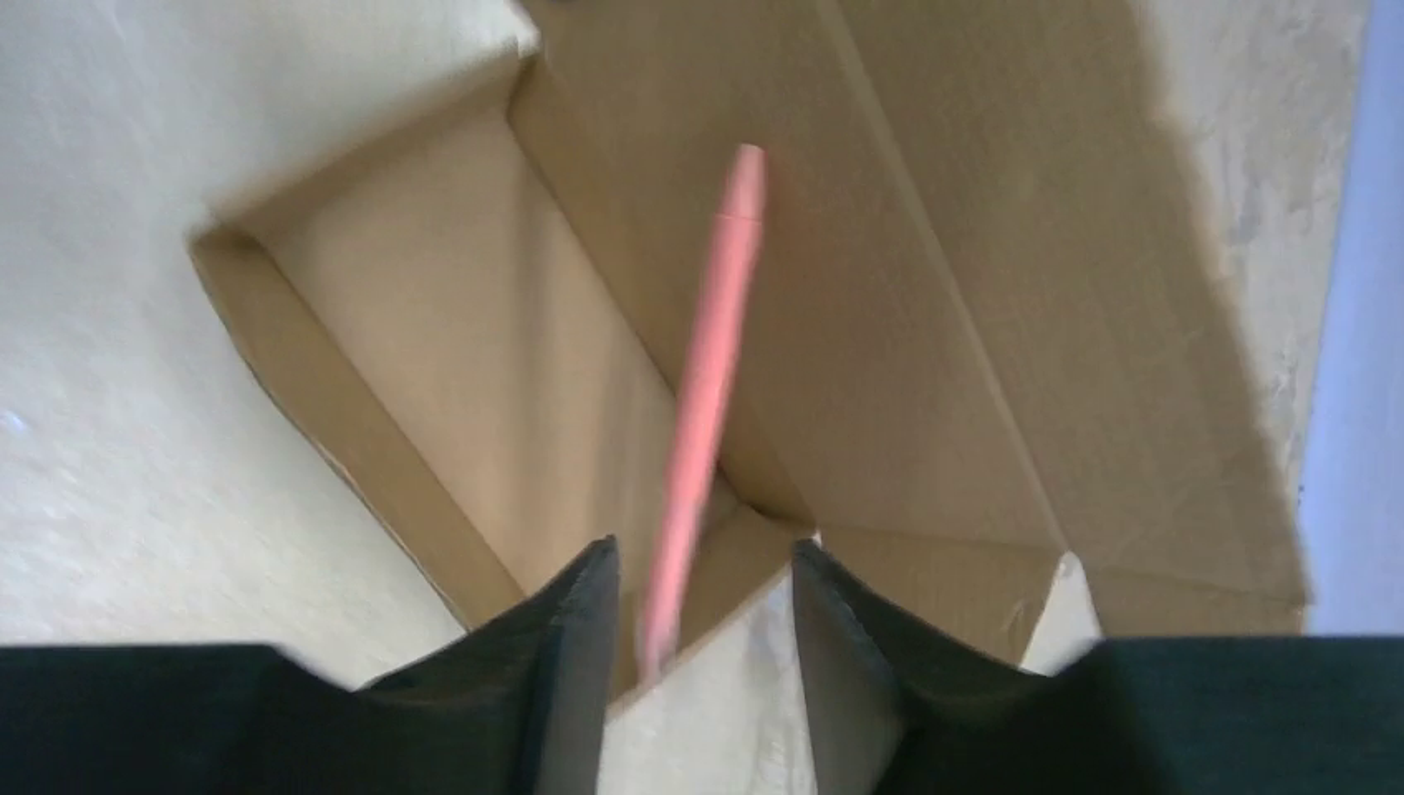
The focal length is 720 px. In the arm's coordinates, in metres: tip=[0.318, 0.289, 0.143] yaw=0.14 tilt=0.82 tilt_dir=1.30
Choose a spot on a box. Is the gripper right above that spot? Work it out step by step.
Box: pixel (992, 406)
Where the gripper would land: (570, 452)
Gap right in the image ~ 0.068 m
Gap up in the image ~ 0.025 m
Image right, in the arm's axes = (cos(yaw), sin(yaw)) = (cos(0.14), sin(0.14)) = (0.990, 0.140)
Image up, in the arm's axes = (-sin(yaw), cos(yaw)) = (-0.140, 0.990)
Move = gap right * image right + gap up * image up = 0.068 * (0.990, 0.140) + 0.025 * (-0.140, 0.990) = (0.064, 0.034) m
Goal = tip + move = (0.318, 0.289) + (0.064, 0.034) = (0.382, 0.323) m
Length of the move = sqrt(0.064**2 + 0.034**2) = 0.072 m
Lined up (within 0.02 m)? 0.072 >= 0.02, so no
